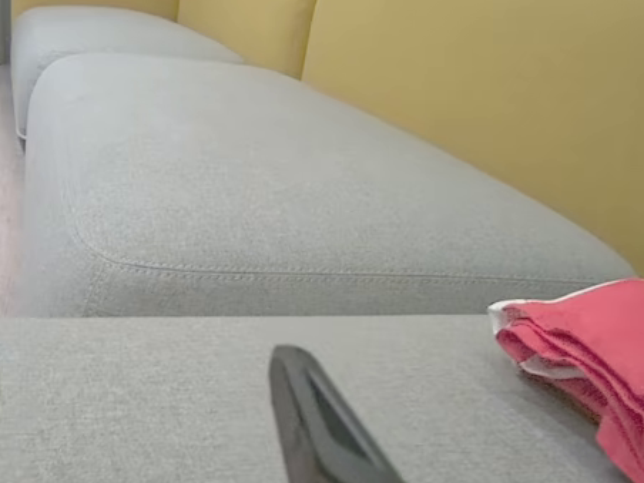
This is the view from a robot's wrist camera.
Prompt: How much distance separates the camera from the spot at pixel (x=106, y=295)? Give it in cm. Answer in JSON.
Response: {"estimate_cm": 52.3}

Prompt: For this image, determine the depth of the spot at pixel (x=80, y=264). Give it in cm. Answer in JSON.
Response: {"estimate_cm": 54.1}

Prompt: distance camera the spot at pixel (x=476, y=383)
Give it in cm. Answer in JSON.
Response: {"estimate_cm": 35.1}

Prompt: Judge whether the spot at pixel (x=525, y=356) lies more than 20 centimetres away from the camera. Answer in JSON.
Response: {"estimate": true}

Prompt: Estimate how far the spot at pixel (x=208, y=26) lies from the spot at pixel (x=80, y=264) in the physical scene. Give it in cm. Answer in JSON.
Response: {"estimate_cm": 182.2}

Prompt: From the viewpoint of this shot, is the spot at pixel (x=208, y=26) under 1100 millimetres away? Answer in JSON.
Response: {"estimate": false}

